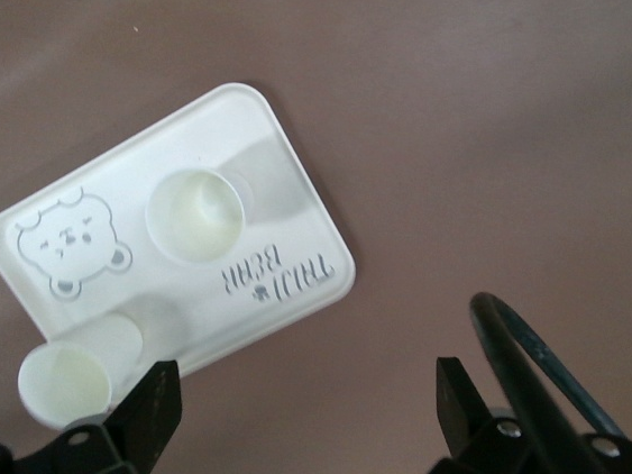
Question: Would the hand remain short of the cup @ (72, 375) following a 7 cm forward move along its axis? (yes/no)
Answer: Yes

Question: wrist cam: the cup @ (72, 375) above or below the jaws' center line, how far
Give it in cm. Answer in a sentence.
Answer: Aligning the fingers with the cup @ (72, 375), as seen in the wrist camera, takes a vertical move of 10.2 cm down.

Question: My fingers vs the cup @ (72, 375): how far apart, left to right? Give it in cm. Answer in a sentence.
Answer: The left/right displacement of the cup @ (72, 375) relative to the tool tip is 20.6 cm left.

